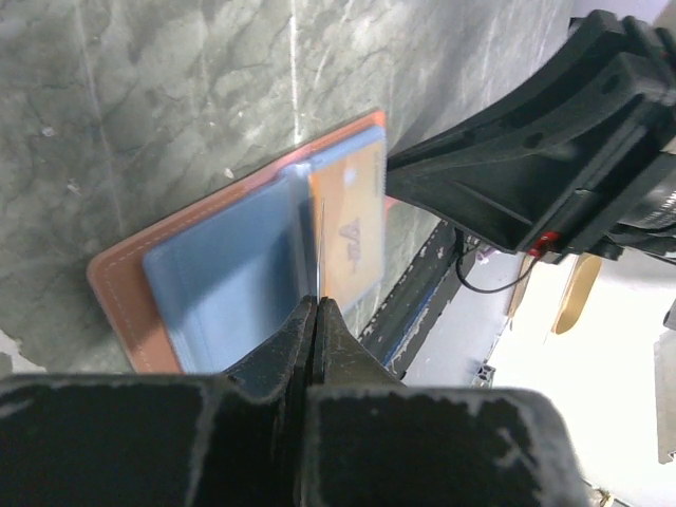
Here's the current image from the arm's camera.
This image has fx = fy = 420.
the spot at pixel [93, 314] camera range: 0.124 m
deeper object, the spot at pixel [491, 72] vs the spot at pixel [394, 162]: The spot at pixel [491, 72]
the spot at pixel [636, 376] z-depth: 0.911 m
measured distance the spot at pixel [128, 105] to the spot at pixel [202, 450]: 0.109 m
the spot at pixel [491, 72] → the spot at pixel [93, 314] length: 0.331 m
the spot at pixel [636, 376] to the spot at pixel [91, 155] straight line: 1.125 m
